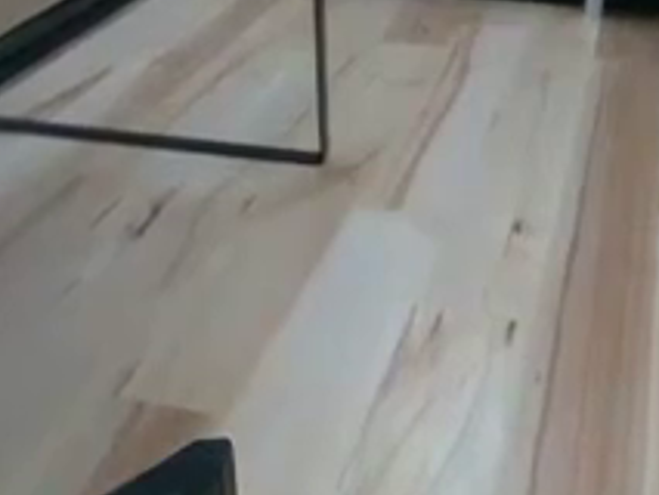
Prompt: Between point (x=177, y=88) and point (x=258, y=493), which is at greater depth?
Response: point (x=177, y=88)

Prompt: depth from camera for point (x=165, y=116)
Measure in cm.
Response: 53.7 cm

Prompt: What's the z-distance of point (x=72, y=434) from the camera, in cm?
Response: 31.8 cm

